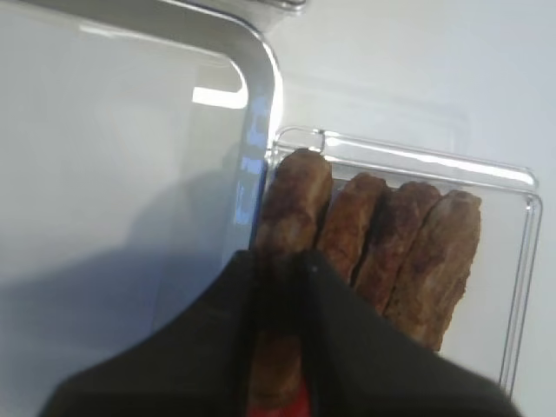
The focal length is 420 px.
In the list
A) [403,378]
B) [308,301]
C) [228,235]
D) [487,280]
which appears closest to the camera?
[403,378]

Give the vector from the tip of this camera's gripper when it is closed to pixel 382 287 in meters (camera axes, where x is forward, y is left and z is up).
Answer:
(0.048, -0.041, -0.012)

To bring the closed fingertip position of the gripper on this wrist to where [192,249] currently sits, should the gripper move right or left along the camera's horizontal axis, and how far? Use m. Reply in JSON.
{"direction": "left", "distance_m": 0.044}

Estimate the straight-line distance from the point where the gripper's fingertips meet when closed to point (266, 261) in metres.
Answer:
0.007

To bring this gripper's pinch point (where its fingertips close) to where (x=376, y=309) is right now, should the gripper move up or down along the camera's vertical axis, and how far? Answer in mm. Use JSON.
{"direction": "down", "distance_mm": 21}

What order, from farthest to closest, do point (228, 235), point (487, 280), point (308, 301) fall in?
point (487, 280)
point (228, 235)
point (308, 301)

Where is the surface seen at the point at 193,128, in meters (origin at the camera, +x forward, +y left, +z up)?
(0.210, 0.043, 0.033)

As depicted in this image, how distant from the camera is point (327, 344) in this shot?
0.07 metres

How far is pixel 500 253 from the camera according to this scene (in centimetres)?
26.3

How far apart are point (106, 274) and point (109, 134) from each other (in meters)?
0.07

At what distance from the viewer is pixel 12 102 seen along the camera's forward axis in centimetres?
18.9

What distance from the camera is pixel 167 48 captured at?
0.670 feet

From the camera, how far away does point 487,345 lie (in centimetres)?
26.5

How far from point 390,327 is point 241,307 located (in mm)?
29

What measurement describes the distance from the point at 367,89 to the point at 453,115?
5.6 cm

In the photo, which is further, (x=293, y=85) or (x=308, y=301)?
(x=293, y=85)

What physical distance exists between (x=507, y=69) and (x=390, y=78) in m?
0.08

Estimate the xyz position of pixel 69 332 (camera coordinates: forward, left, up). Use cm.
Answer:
(20.1, 9.9, -6.4)

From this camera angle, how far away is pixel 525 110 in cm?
26.1

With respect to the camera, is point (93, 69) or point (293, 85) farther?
point (293, 85)

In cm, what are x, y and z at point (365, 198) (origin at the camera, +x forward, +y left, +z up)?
(17.3, -3.5, -0.1)

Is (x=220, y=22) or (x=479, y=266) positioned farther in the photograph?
(x=479, y=266)

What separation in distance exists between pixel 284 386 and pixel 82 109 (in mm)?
152

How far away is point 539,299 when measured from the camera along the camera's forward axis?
273 mm

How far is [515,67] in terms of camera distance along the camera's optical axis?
25.7 cm

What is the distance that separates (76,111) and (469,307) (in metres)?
0.24

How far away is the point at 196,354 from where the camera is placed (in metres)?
0.07
